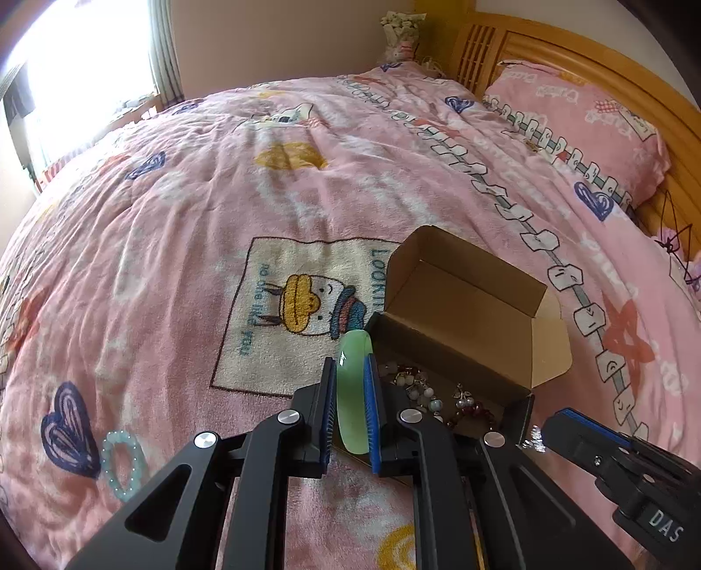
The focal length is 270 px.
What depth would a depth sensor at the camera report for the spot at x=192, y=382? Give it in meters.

0.193 meters.

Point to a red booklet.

Red booklet not found.

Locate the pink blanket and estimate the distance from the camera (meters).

x=175, y=219, 0.311 meters

